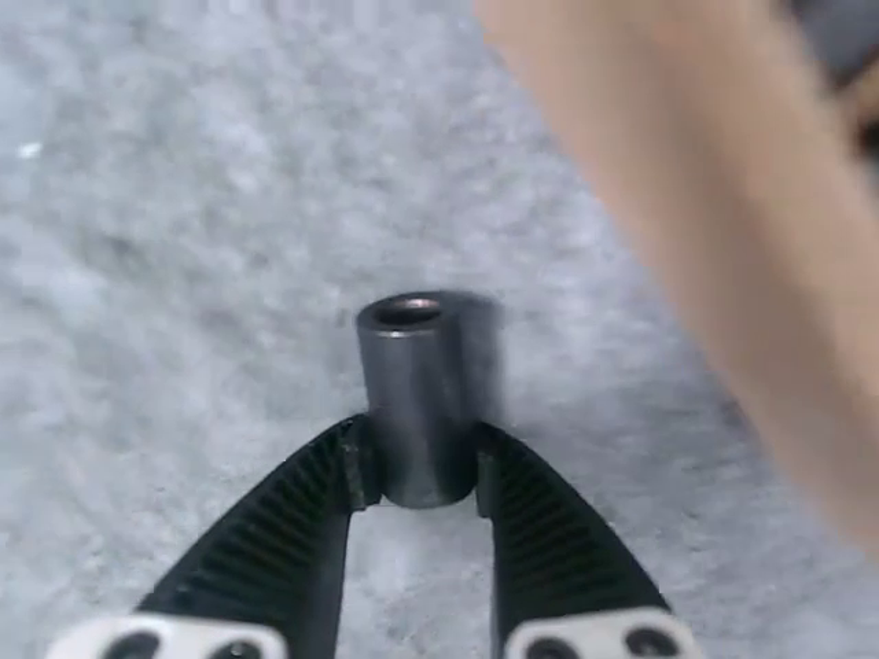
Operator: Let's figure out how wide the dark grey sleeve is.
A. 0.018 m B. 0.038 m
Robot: A
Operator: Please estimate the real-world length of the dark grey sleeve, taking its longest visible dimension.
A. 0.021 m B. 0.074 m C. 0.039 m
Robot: C
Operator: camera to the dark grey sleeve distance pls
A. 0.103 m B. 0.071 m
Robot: A
